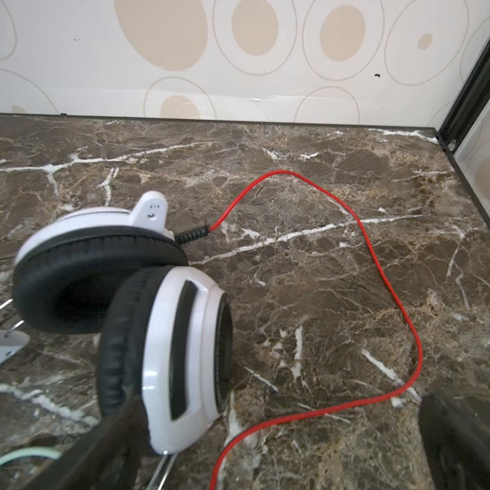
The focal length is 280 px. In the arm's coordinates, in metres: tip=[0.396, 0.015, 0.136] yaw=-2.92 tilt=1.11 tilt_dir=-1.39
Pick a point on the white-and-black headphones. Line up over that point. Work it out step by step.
White-and-black headphones: pixel (106, 276)
Going straight down, the gripper lands at: (270, 441)
Offset right in the image ≈ -0.107 m
Offset up in the image ≈ 0.076 m
Image right, in the arm's axes = (cos(yaw), sin(yaw)) = (cos(-2.92), sin(-2.92)) = (-0.976, -0.220)
Image up, in the arm's axes = (-sin(yaw), cos(yaw)) = (0.220, -0.976)
Move = offset right × image right + offset up × image up = -0.107 × (-0.976, -0.220) + 0.076 × (0.220, -0.976) = (0.121, -0.051) m
Target = tip + move = (0.396, 0.015) + (0.121, -0.051) = (0.517, -0.036) m
Length of the move = √(0.121² + (-0.051)²) = 0.131 m
Already lined up (within 0.02 m)? 0.131 ≥ 0.02, so no
